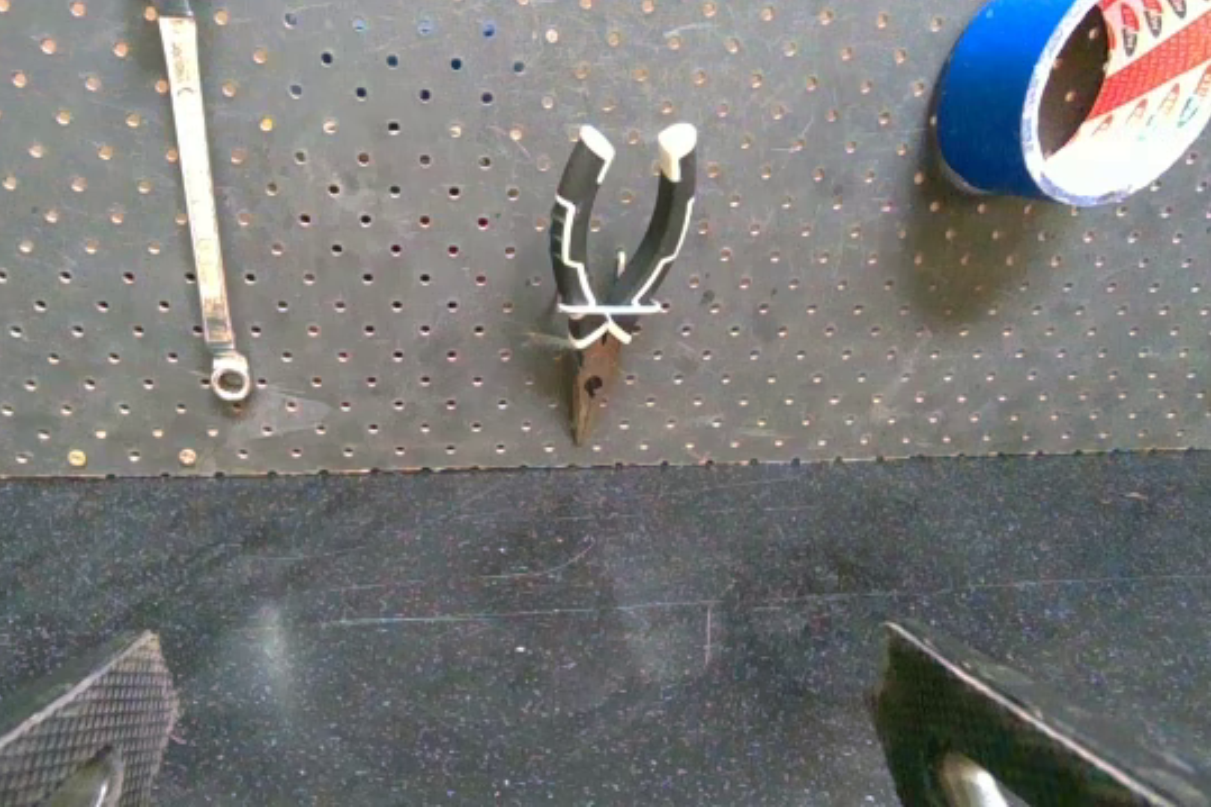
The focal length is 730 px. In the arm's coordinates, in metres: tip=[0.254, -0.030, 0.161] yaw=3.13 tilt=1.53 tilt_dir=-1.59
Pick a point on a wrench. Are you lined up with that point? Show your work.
Wrench: pixel (201, 203)
Going straight down, the gripper lands: below the image
Gap right in the image ≈ -0.141 m
Gap up in the image ≈ 0.229 m
Image right, in the arm's axes = (cos(yaw), sin(yaw)) = (cos(3.13), sin(3.13)) = (-1.000, 0.012)
Image up, in the arm's axes = (-sin(yaw), cos(yaw)) = (-0.012, -1.000)
Move = gap right × image right + gap up × image up = -0.141 × (-1.000, 0.012) + 0.229 × (-0.012, -1.000) = (0.138, -0.231) m
New position = tip + move = (0.254, -0.030) + (0.138, -0.231) = (0.392, -0.261) m
Length of the move = √(0.138² + (-0.231)²) = 0.269 m
Lined up (within 0.02 m)? 0.269 ≥ 0.02, so no
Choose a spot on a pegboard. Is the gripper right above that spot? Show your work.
Pegboard: pixel (387, 336)
Going straight down, the gripper lands: below the image
Gap right in the image ≈ -0.065 m
Gap up in the image ≈ 0.247 m
Image right, in the arm's axes = (cos(yaw), sin(yaw)) = (cos(3.13), sin(3.13)) = (-1.000, 0.012)
Image up, in the arm's axes = (-sin(yaw), cos(yaw)) = (-0.012, -1.000)
Move = gap right × image right + gap up × image up = -0.065 × (-1.000, 0.012) + 0.247 × (-0.012, -1.000) = (0.062, -0.248) m
New position = tip + move = (0.254, -0.030) + (0.062, -0.248) = (0.316, -0.278) m
Length of the move = √(0.062² + (-0.248)²) = 0.256 m
Lined up (within 0.02 m)? 0.256 ≥ 0.02, so no
